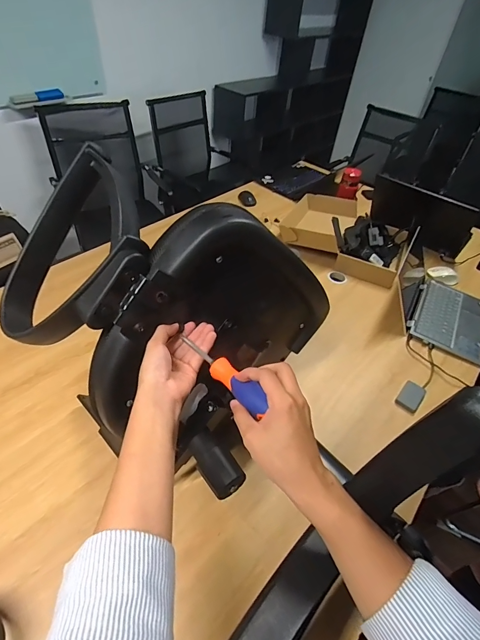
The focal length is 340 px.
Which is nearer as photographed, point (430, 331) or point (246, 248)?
point (246, 248)

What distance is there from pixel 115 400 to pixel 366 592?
1.164 feet

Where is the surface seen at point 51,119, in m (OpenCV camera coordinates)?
(-0.981, -1.043, 1.779)

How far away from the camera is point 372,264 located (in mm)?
1189

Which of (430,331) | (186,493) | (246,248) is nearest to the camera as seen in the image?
(246,248)

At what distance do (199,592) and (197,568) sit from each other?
3.5 centimetres

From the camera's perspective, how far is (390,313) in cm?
102.9

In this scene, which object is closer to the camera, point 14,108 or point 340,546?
point 340,546

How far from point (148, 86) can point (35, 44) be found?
610 mm

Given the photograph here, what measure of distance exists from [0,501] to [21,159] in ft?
5.97

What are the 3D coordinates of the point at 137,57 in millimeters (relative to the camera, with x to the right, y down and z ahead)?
(-607, -1561, 2028)

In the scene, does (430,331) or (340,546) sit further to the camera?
(430,331)

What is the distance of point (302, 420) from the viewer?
34.4cm

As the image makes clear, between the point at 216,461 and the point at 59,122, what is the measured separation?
2.01 m

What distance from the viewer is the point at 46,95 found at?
1754 mm

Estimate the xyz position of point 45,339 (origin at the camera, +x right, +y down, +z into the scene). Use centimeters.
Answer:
(-28.3, 2.8, 49.6)

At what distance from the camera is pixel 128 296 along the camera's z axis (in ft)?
1.44

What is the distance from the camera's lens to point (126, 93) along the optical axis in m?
2.08

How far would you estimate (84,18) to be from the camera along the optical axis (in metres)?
1.80

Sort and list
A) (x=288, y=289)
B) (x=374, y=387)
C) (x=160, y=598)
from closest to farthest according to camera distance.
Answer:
(x=160, y=598) < (x=288, y=289) < (x=374, y=387)

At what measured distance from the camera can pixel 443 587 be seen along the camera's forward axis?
1.041ft

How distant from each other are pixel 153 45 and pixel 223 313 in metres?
2.31

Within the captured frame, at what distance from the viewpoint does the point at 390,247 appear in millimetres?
1374
